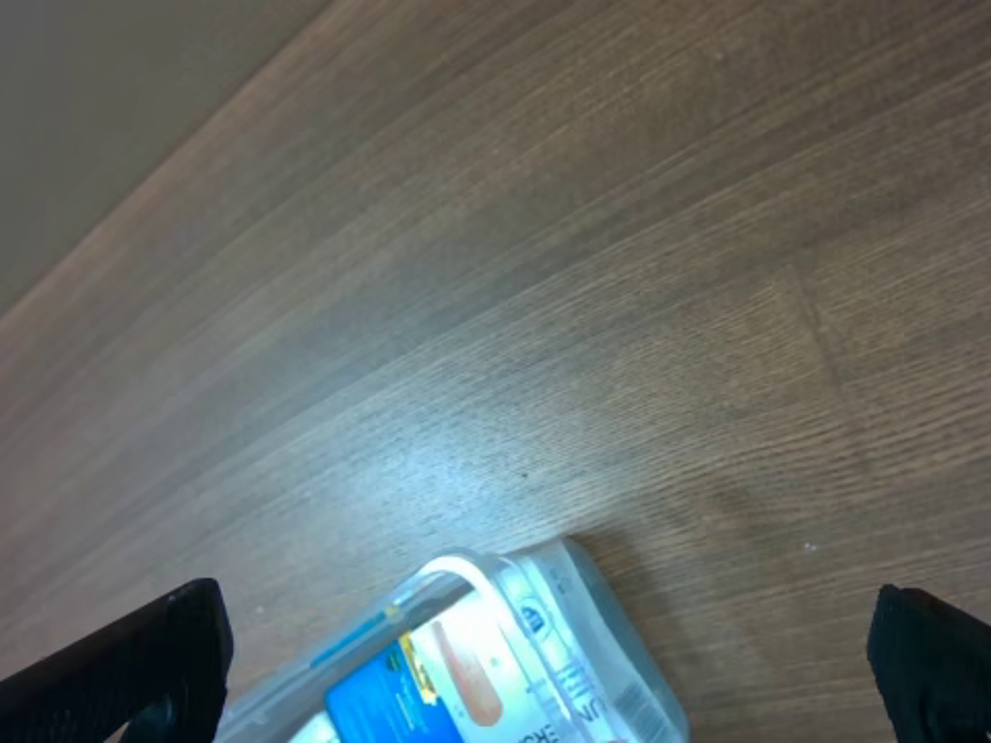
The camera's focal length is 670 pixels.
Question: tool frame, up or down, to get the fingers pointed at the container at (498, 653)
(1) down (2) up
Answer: 1

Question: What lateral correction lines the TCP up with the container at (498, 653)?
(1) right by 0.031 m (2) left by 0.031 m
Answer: 2

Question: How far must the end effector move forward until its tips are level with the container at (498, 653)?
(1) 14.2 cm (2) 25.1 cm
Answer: 1

